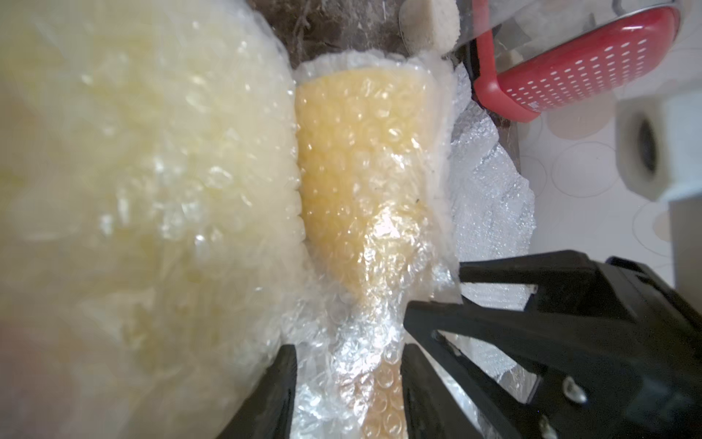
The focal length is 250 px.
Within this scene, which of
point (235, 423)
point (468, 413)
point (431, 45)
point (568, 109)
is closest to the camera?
point (235, 423)

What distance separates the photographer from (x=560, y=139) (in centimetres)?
52.5

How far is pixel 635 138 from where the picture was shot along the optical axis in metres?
0.447

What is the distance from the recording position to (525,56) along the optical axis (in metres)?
0.310

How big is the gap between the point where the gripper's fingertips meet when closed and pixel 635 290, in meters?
0.122

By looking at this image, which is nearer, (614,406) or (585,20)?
(614,406)

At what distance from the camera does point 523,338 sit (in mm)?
89

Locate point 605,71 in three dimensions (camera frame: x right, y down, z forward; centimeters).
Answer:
(33.3, -17.9, 31.7)

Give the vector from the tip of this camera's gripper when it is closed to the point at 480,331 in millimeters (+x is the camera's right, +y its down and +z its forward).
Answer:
(53, -8, 3)

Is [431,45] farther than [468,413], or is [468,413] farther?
[431,45]

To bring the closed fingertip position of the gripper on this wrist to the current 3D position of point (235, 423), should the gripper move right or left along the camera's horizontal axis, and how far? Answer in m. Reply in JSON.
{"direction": "left", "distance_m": 0.028}

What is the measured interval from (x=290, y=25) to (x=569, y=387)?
231 millimetres

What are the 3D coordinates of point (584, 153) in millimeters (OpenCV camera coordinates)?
(482, -124, 500)

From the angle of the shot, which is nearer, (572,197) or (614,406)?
(614,406)

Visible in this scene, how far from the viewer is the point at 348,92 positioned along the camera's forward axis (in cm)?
9.6

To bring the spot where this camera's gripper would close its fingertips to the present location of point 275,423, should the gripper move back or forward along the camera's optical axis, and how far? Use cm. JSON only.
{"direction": "back", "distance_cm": 2.4}

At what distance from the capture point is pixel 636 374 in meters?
0.070

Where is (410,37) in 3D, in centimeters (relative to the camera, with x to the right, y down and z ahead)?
(6.5, -17.5, 25.2)

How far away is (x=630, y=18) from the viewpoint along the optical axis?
0.811ft

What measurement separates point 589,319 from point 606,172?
0.584 metres

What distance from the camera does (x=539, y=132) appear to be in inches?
21.74

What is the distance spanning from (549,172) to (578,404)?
2.001 feet

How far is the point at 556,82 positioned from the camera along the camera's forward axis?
1.073 ft

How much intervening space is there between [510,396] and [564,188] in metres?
0.591

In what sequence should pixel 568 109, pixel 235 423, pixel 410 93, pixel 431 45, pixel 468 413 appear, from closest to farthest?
1. pixel 235 423
2. pixel 410 93
3. pixel 468 413
4. pixel 431 45
5. pixel 568 109

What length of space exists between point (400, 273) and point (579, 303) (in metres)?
0.087
